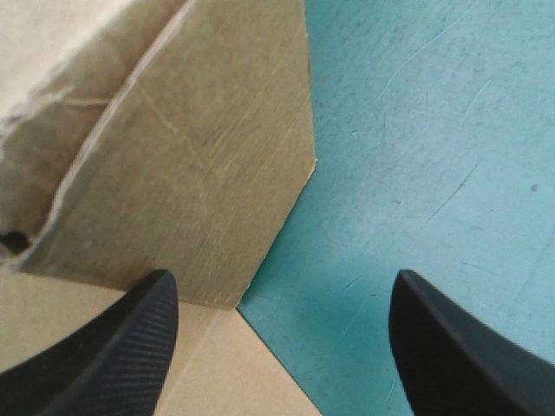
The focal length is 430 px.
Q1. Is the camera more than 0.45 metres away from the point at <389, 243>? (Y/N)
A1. N

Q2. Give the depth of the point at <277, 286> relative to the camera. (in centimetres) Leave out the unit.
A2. 25.0

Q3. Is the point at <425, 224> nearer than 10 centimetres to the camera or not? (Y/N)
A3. N

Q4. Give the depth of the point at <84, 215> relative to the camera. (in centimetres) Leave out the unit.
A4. 8.9

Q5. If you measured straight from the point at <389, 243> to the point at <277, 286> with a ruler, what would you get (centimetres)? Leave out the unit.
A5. 6.9

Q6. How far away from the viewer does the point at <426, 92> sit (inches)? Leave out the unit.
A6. 10.2

